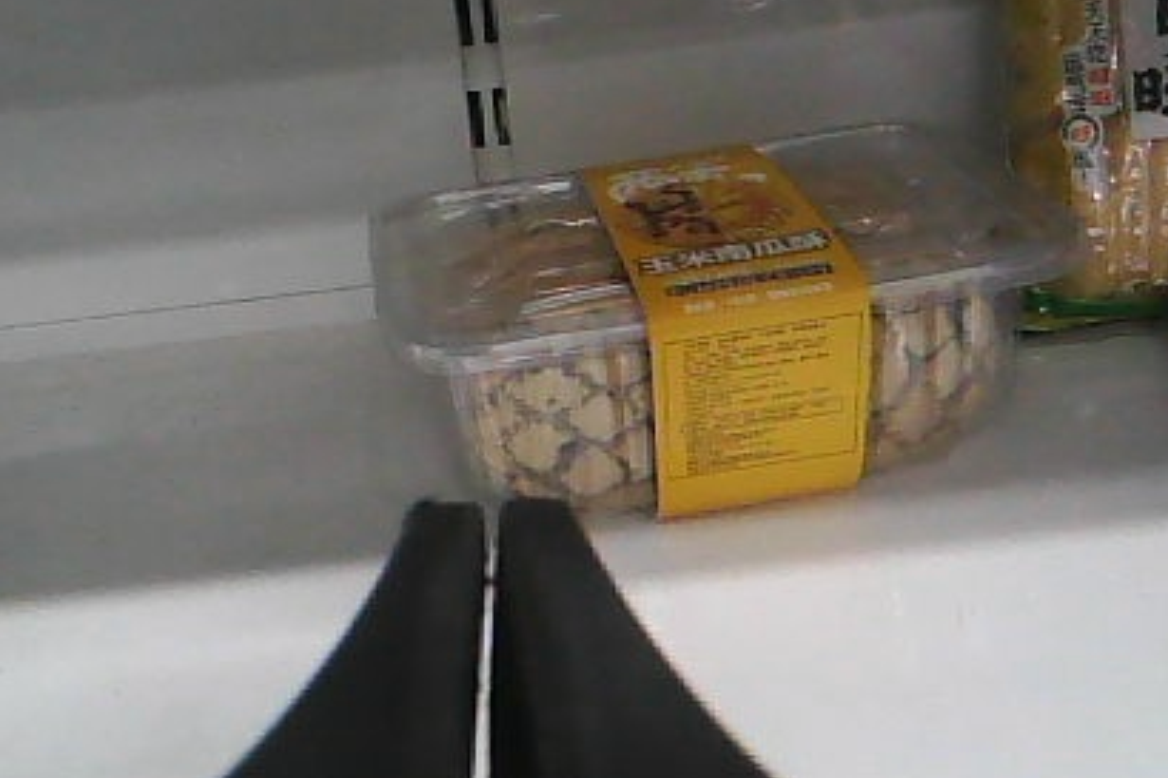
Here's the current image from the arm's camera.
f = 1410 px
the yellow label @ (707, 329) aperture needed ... 7.4 cm
